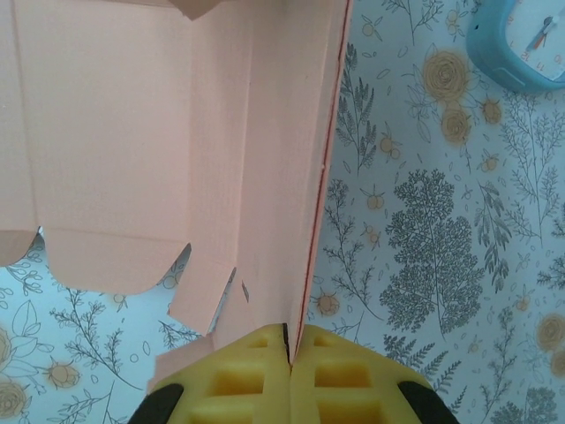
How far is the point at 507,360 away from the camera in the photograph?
34.2 cm

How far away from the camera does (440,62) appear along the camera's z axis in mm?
283

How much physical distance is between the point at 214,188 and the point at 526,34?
266mm

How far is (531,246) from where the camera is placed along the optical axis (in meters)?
0.331

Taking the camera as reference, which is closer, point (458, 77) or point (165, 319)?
point (165, 319)

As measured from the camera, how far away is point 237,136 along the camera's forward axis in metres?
0.189

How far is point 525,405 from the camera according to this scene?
1.168 feet

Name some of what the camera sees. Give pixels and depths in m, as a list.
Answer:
- blue clock (521,44): 0.264 m

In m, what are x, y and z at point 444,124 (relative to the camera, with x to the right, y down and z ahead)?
(0.136, -0.074, 0.291)

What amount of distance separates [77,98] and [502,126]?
335 millimetres

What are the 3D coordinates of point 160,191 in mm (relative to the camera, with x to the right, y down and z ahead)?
(-80, -13, 219)

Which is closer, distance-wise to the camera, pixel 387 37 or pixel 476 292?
pixel 387 37

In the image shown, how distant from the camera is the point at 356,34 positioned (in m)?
0.263

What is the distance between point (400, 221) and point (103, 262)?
23.0cm

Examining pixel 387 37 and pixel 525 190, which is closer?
pixel 387 37

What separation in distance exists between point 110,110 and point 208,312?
0.443ft

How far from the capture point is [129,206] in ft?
0.727

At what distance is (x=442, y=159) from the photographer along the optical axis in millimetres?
295
